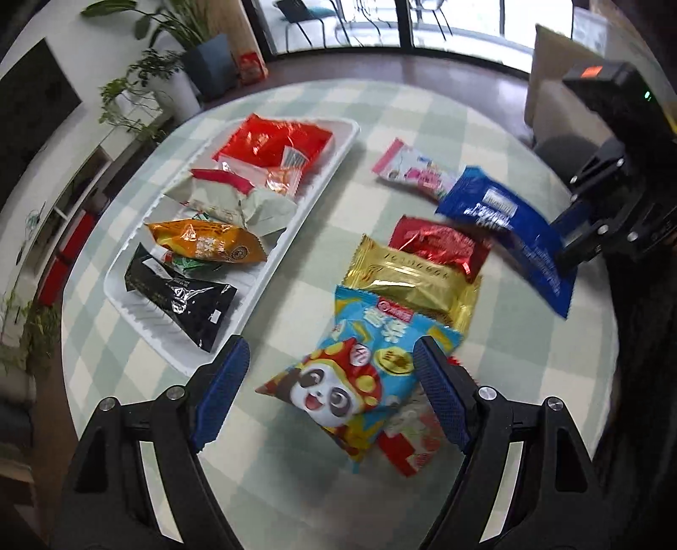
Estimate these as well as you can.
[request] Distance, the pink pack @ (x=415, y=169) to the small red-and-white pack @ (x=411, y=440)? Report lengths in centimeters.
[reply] About 20.7cm
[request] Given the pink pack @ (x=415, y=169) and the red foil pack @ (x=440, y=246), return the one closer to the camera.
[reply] The red foil pack
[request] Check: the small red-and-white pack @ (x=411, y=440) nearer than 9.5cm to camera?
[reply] No
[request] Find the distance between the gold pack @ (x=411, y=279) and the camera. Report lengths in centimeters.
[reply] About 15.8cm
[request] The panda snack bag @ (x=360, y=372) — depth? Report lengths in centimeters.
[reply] About 12.3cm
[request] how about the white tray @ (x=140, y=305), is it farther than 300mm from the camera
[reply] No
